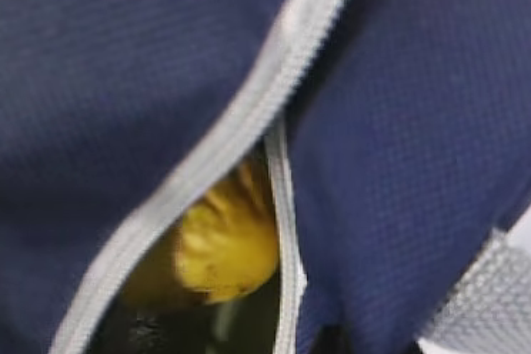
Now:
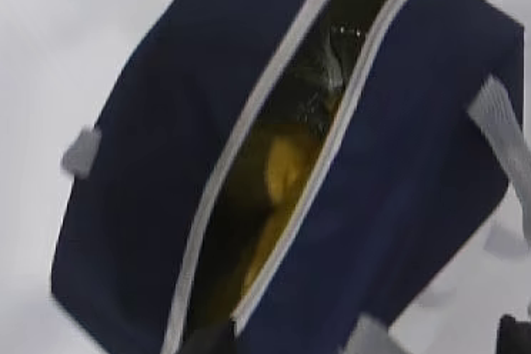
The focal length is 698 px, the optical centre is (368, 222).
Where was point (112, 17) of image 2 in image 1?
out of view
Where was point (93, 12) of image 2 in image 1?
out of view
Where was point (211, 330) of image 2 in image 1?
on the gripper
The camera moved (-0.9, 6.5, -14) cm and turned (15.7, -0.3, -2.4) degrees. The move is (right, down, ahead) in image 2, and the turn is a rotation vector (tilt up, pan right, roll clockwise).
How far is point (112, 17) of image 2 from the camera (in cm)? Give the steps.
Match in image 1: out of view, so can't triangulate
Depth by eye ≈ 57.8 cm
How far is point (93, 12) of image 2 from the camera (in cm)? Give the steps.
Match in image 1: out of view, so can't triangulate
Depth by eye ≈ 58.1 cm
